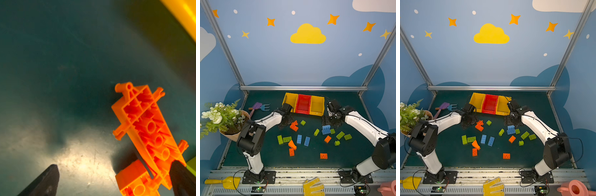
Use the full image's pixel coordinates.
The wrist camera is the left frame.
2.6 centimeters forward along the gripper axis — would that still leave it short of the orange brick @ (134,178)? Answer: no
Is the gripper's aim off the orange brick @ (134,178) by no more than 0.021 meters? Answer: no
